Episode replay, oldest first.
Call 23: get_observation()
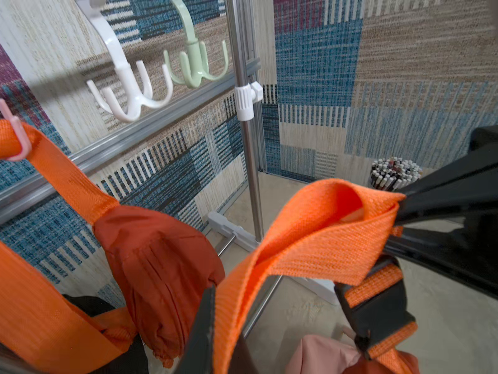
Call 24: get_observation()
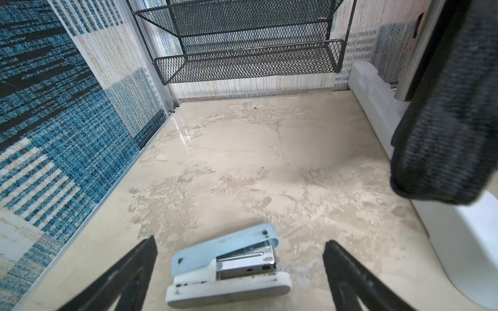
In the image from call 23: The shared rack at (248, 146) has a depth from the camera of 38.4 cm.
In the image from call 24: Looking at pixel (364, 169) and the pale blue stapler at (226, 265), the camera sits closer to the pale blue stapler at (226, 265).
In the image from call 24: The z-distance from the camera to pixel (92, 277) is 18.7 cm.
